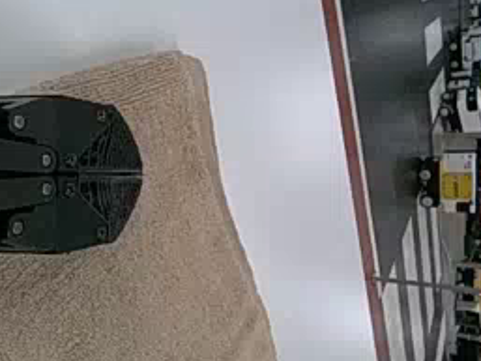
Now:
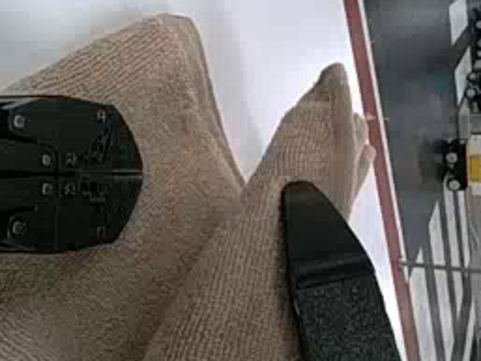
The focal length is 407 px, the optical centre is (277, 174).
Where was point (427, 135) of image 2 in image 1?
[402, 152]
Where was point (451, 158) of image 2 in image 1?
[425, 175]
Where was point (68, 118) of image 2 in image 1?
on the gripper
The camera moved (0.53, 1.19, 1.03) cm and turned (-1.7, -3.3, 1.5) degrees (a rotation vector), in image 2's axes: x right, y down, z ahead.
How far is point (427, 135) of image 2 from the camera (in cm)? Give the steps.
Match in image 1: (402, 152)
Lens distortion: small
Corrected for the turn = (402, 152) rotated by (1.7, 3.3, -1.5) degrees = (428, 136)
Disparity in x = 428 - 427 = 1 px, too small to triangulate
Depth: about 454.6 cm
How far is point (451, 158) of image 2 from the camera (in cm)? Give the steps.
Match in image 1: (425, 175)
Lens distortion: small
Corrected for the turn = (425, 175) rotated by (1.7, 3.3, -1.5) degrees = (452, 159)
Disparity in x = 452 - 451 = 1 px, too small to triangulate
Depth: about 525.7 cm
